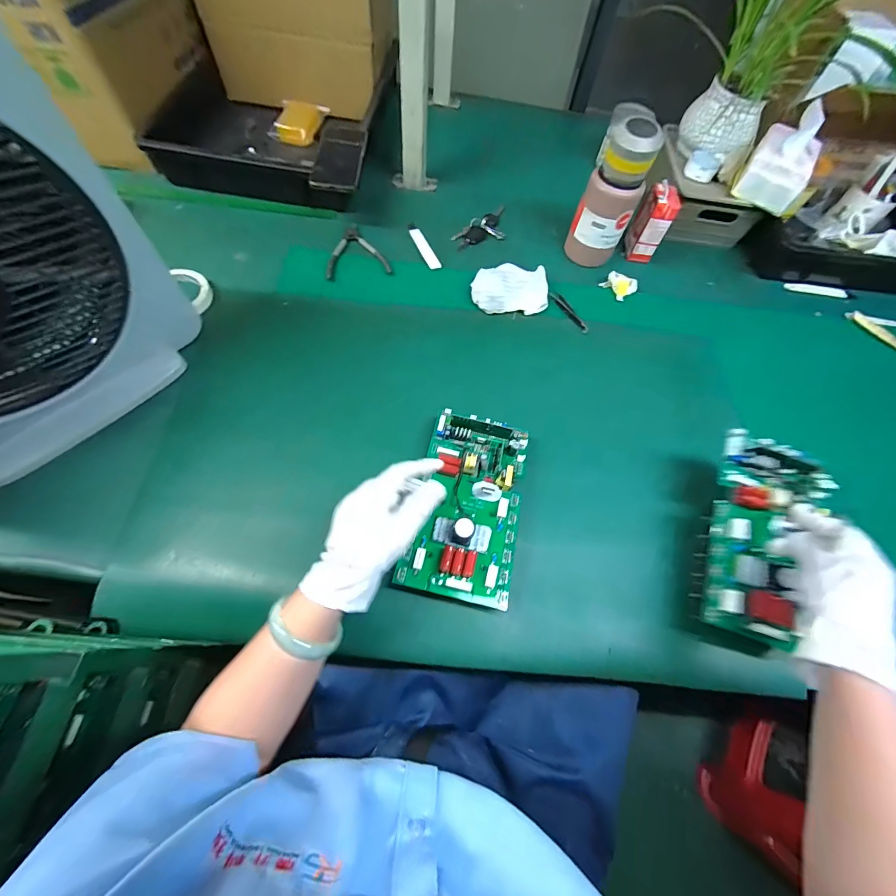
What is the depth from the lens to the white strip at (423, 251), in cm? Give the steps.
Opposite edges: (411, 227), (437, 270)
Actual span across the line of sight ≈ 9.0 cm
Span in pixels = √((437 - 411)² + (270 - 227)²) = 50 px
Focal length ≈ 380 px
Distance from the camera = focal length · actual span / span in pixels = 380 · 9.0 / 50 = 68.4 cm
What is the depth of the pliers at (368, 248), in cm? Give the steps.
Opposite edges: (326, 270), (393, 270)
Actual span across the line of sight ≈ 12.0 cm
Span in pixels = 393 - 326 = 67 px
Distance from the camera = focal length · actual span / span in pixels = 380 · 12.0 / 67 = 68.1 cm
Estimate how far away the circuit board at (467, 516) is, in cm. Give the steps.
Opposite edges: (488, 418), (446, 597)
Actual span across the line of sight ≈ 21.7 cm
Span in pixels = √((488 - 446)² + (597 - 418)²) = 184 px
Distance from the camera = focal length · actual span / span in pixels = 380 · 21.7 / 184 = 44.8 cm
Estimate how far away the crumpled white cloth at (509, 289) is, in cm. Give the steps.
Opposite edges: (470, 288), (548, 290)
Actual span across the line of sight ≈ 13.2 cm
Span in pixels = √((548 - 470)² + (290 - 288)²) = 78 px
Distance from the camera = focal length · actual span / span in pixels = 380 · 13.2 / 78 = 64.3 cm
